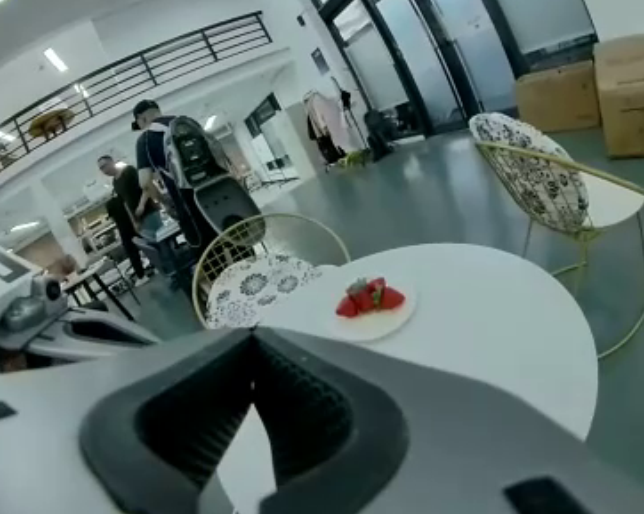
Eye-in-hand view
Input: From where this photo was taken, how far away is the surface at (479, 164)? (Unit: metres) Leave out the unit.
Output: 2.610
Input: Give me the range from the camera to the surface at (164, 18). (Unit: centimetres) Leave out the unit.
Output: 316.3
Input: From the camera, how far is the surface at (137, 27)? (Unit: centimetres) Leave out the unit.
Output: 297.5
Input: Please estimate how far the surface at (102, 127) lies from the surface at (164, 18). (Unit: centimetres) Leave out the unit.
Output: 248.4
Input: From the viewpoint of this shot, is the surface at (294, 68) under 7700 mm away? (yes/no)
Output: Yes
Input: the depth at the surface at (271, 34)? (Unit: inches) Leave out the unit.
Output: 168.1
